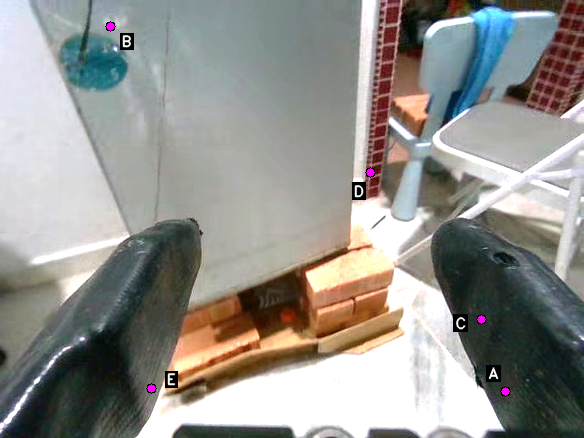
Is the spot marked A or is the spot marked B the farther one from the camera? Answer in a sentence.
Of the spot marked A and the spot marked B, the more remote from the camera is the spot marked B.
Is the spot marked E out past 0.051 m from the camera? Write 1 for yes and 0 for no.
1
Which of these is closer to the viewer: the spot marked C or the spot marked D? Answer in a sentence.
Between the spot marked C and the spot marked D, the one closer to the camera is the spot marked C.
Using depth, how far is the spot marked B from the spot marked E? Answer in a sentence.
The spot marked B and the spot marked E sit about 0.506 m from each other.
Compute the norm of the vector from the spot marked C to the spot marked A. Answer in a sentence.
A string stretched from the spot marked C to the spot marked A would measure 0.014 m.
